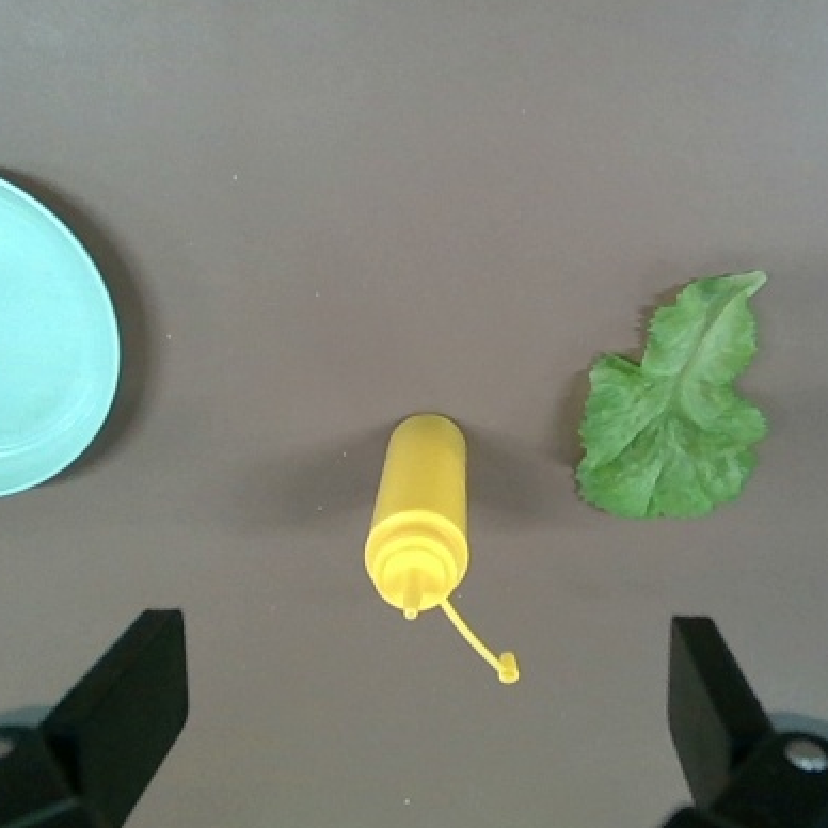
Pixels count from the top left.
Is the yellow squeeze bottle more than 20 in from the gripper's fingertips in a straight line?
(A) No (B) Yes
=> (A) No
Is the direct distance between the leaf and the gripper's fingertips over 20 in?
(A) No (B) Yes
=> (A) No
